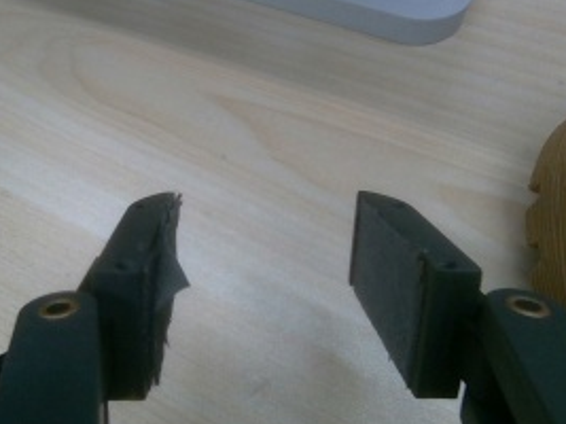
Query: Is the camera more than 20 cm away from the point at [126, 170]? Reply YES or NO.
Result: NO
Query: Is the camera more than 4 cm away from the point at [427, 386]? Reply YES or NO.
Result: YES
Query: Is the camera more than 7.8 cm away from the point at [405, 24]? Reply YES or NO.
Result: YES
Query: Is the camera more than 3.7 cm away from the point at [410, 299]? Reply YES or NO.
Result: YES
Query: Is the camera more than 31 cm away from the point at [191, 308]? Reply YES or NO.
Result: NO
